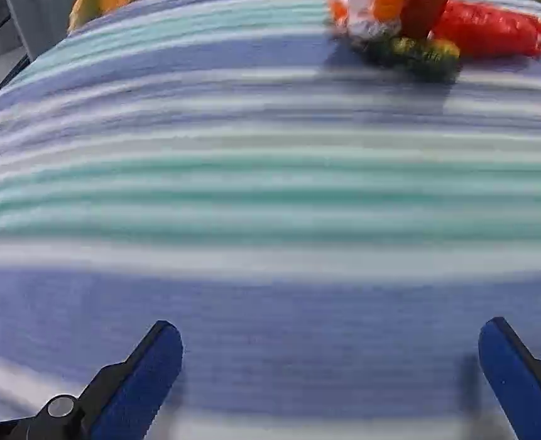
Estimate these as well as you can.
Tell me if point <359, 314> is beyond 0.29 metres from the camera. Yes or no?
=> No.
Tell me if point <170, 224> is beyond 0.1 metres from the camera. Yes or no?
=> Yes.
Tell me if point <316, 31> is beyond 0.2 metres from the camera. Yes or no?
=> Yes.
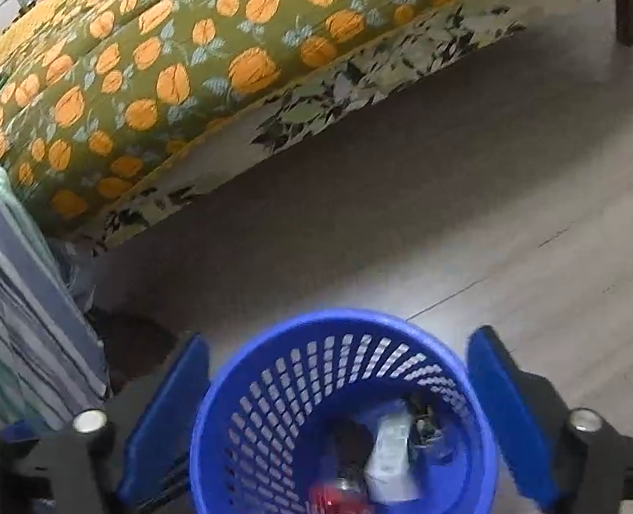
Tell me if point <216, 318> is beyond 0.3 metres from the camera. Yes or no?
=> Yes.
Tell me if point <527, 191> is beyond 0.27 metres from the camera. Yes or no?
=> Yes.
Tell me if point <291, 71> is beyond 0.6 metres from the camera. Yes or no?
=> No.
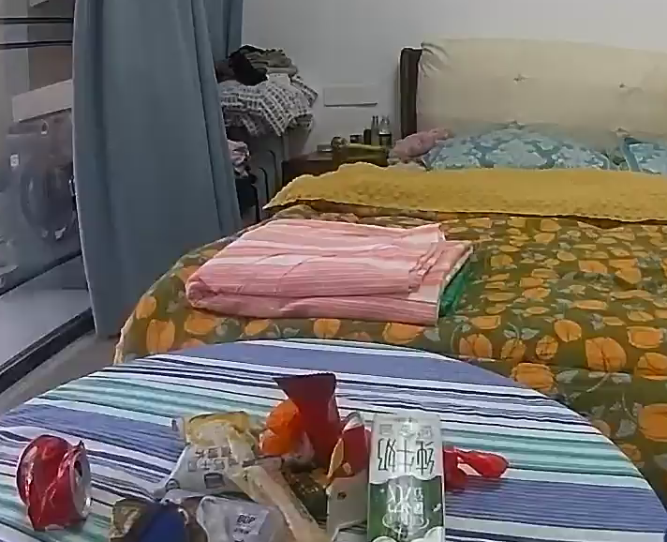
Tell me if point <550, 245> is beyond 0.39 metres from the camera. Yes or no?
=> Yes.
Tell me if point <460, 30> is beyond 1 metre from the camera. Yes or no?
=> Yes.
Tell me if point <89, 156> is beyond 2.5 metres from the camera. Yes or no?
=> No.
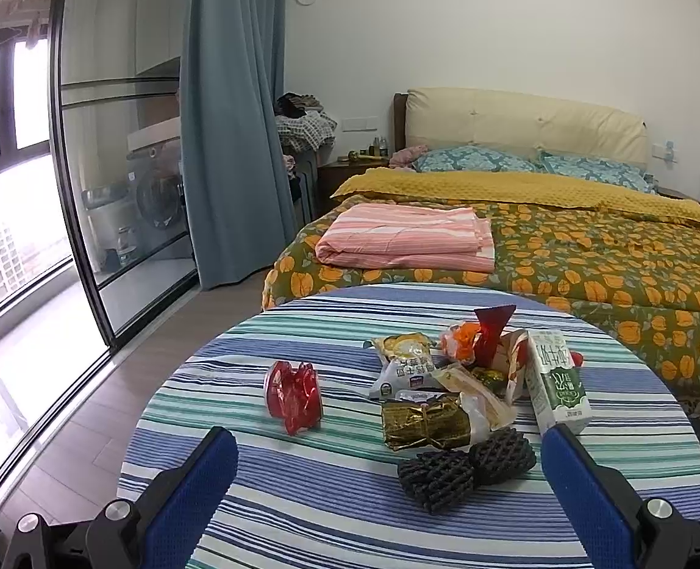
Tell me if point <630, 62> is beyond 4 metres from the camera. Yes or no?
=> No.
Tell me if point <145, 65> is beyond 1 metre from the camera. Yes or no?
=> Yes.
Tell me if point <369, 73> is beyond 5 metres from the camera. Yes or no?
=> No.
